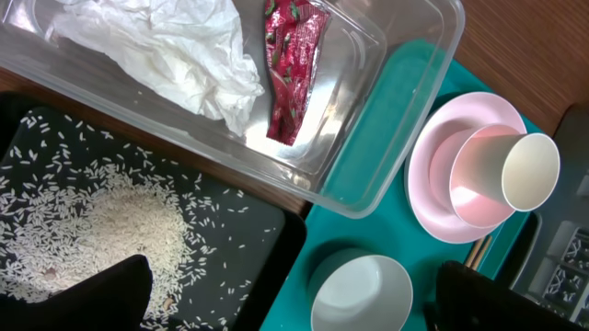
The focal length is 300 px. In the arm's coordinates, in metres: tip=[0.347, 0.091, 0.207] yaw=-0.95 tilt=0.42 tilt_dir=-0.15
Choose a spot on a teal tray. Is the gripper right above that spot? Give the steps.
Teal tray: pixel (389, 233)
Spot straight below the gripper: (229, 167)
Error right in the picture ≈ 0.190 m
Error up in the picture ≈ -0.089 m
Picture right, in the arm's axes = (cos(yaw), sin(yaw)) = (cos(-0.95), sin(-0.95)) = (0.582, -0.813)
Picture up, in the arm's axes = (-sin(yaw), cos(yaw)) = (0.813, 0.582)
Move = error right × picture right + error up × picture up = 0.190 × (0.582, -0.813) + (-0.089) × (0.813, 0.582) = (0.038, -0.206) m
Goal = tip + move = (0.347, 0.091) + (0.038, -0.206) = (0.385, -0.115) m
Distance to move = √(0.038² + (-0.206)²) = 0.209 m
Lined up (within 0.02 m)? 0.209 ≥ 0.02, so no
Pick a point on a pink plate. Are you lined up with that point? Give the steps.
Pink plate: pixel (477, 109)
Spot straight below the gripper: (229, 167)
Error right in the picture ≈ 0.296 m
Error up in the picture ≈ 0.062 m
Picture right, in the arm's axes = (cos(yaw), sin(yaw)) = (cos(-0.95), sin(-0.95)) = (0.582, -0.813)
Picture up, in the arm's axes = (-sin(yaw), cos(yaw)) = (0.813, 0.582)
Move = error right × picture right + error up × picture up = 0.296 × (0.582, -0.813) + 0.062 × (0.813, 0.582) = (0.223, -0.205) m
Goal = tip + move = (0.347, 0.091) + (0.223, -0.205) = (0.570, -0.114) m
Distance to move = √(0.223² + (-0.205)²) = 0.303 m
Lined up (within 0.02 m)? 0.303 ≥ 0.02, so no
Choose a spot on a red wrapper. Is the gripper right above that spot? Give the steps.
Red wrapper: pixel (297, 19)
Spot straight below the gripper: (229, 167)
Error right in the picture ≈ 0.057 m
Error up in the picture ≈ 0.133 m
Picture right, in the arm's axes = (cos(yaw), sin(yaw)) = (cos(-0.95), sin(-0.95)) = (0.582, -0.813)
Picture up, in the arm's axes = (-sin(yaw), cos(yaw)) = (0.813, 0.582)
Move = error right × picture right + error up × picture up = 0.057 × (0.582, -0.813) + 0.133 × (0.813, 0.582) = (0.141, 0.031) m
Goal = tip + move = (0.347, 0.091) + (0.141, 0.031) = (0.488, 0.122) m
Distance to move = √(0.141² + 0.031²) = 0.144 m
Lined up (within 0.02 m)? 0.144 ≥ 0.02, so no
